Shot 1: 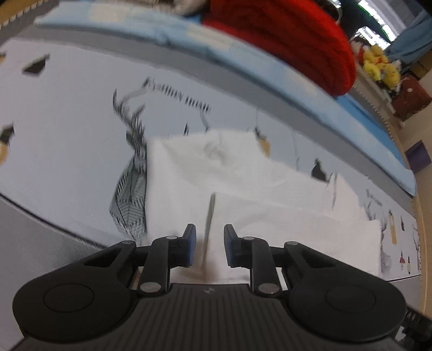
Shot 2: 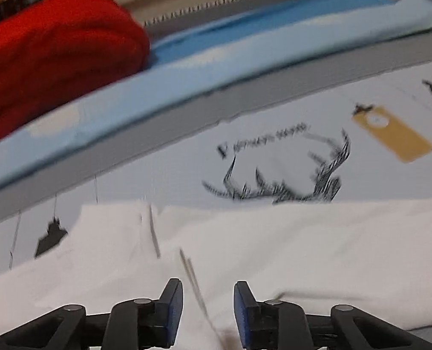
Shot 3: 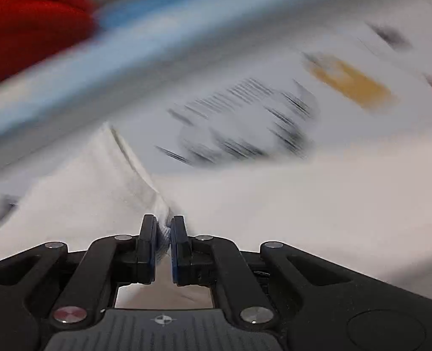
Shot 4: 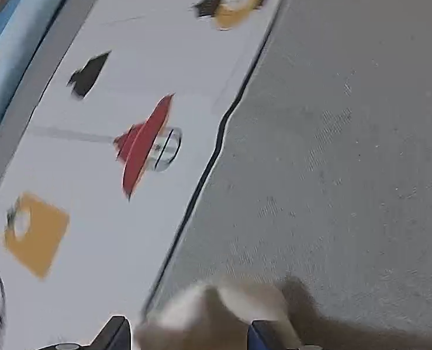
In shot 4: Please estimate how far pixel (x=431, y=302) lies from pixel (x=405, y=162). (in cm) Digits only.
6.2
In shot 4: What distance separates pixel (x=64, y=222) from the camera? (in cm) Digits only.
32.8
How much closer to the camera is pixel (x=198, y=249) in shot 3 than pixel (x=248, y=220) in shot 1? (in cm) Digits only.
14.8
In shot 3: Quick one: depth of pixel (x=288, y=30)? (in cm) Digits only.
47.7
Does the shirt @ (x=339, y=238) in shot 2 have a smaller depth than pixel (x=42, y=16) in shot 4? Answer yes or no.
Yes.
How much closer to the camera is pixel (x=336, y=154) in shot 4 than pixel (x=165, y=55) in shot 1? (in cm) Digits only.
14.1
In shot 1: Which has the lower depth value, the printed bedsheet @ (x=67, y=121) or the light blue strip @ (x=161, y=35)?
printed bedsheet
